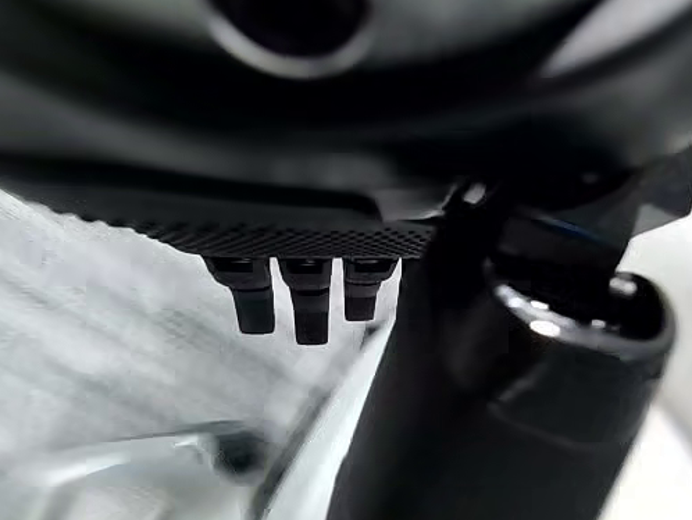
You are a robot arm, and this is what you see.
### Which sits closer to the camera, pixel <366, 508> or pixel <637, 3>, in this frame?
pixel <637, 3>

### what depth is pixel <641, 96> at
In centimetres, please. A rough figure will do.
about 5 cm

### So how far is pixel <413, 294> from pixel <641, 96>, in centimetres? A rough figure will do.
about 4 cm

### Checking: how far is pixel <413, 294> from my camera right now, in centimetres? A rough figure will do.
about 7 cm

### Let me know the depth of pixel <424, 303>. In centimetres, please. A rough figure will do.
about 7 cm

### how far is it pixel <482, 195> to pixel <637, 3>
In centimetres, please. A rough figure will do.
about 3 cm

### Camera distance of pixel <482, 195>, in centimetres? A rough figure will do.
about 7 cm

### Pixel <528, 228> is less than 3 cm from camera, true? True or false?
false

